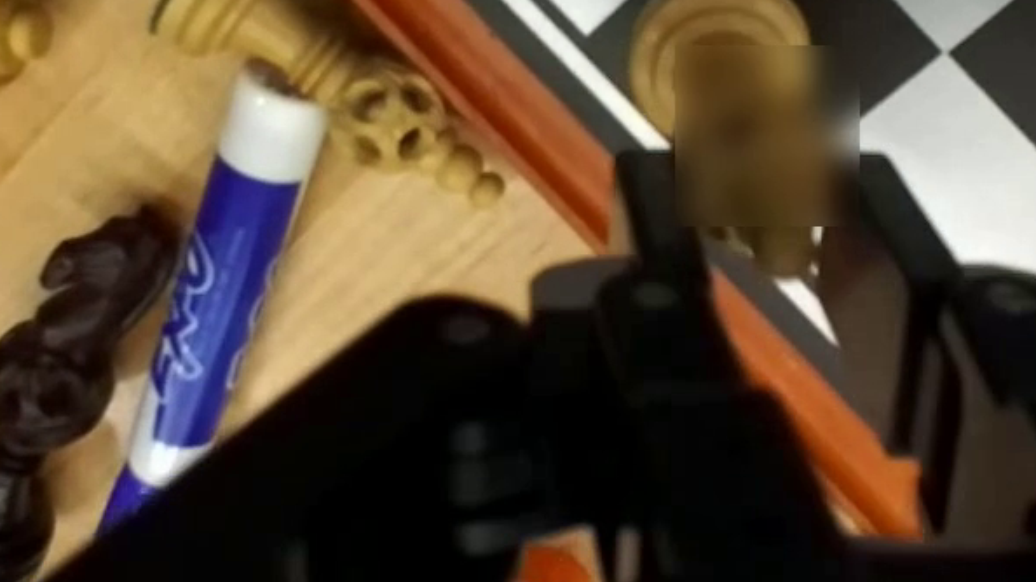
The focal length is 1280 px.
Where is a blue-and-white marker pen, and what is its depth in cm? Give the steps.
Pixel: (227, 267)
Endpoints: (172, 298), (257, 324)
Apparent size = √((257 - 172)² + (324 - 298)²) = 89 px
Real size ≈ 1.7 cm
Depth = focal length · real size / apparent size = 1280 · 1.7 / 89 = 24.4 cm
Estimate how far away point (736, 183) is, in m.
0.158
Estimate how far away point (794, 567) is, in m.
0.082
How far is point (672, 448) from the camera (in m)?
0.095
